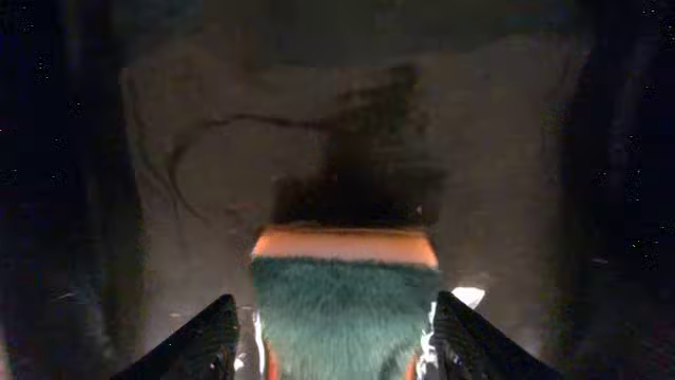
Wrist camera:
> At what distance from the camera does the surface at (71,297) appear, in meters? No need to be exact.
roughly 0.12m
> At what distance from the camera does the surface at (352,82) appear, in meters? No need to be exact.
roughly 0.12m
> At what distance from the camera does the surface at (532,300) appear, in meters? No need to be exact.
roughly 0.13m
